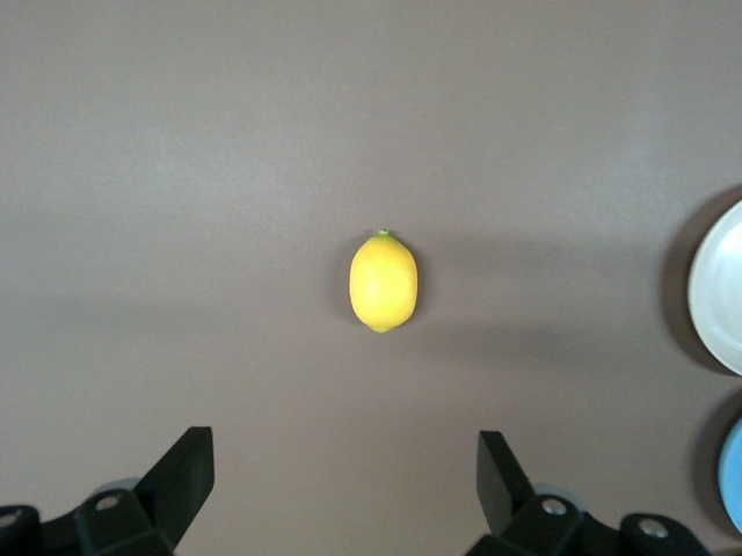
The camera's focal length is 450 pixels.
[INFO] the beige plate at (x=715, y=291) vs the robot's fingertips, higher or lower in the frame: Higher.
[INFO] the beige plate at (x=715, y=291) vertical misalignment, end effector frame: 0.030 m up.
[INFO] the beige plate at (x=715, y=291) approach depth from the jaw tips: 0.272 m.
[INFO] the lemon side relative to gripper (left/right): Right.
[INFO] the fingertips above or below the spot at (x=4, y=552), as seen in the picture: Above.
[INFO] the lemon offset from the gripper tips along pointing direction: 0.231 m.
